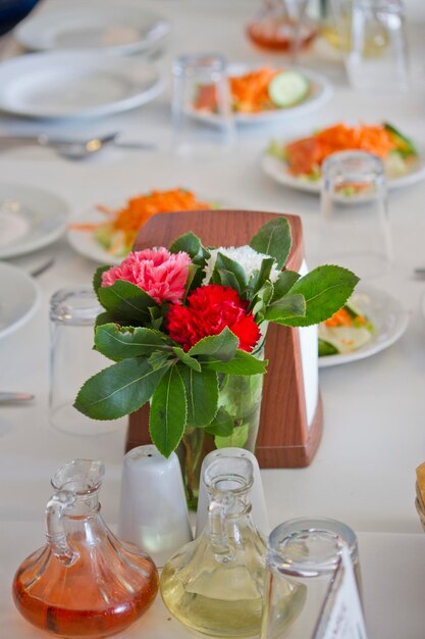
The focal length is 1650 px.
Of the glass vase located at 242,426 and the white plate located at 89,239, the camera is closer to the glass vase.
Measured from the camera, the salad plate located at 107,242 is 1.92 metres away.
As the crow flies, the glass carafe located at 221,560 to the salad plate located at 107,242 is 0.75 metres.
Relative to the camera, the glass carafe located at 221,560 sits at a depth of 1.23 metres.
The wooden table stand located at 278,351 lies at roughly 1.44 metres from the camera.
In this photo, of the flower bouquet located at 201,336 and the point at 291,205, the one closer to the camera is the flower bouquet located at 201,336.
